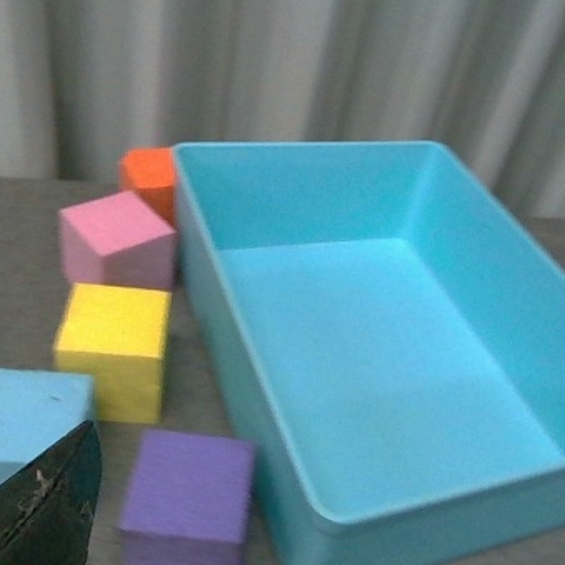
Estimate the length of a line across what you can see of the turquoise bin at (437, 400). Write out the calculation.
Physical size ~ 24.8 cm
Opposite edges: (220, 386), (560, 271)
Size in pixels = sqrt((560 - 220)**2 + (386 - 271)**2) = 359 px
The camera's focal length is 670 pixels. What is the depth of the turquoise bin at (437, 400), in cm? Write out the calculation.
Distance from the camera = focal length * physical size / size in pixels = 670 * 24.8 / 359 = 46.3 cm
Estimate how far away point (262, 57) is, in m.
0.621
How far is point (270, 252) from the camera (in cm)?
59.5
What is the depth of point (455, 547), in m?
0.370
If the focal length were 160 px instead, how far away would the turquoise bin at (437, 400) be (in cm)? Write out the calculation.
Distance from the camera = focal length * physical size / size in pixels = 160 * 24.8 / 359 = 11.1 cm
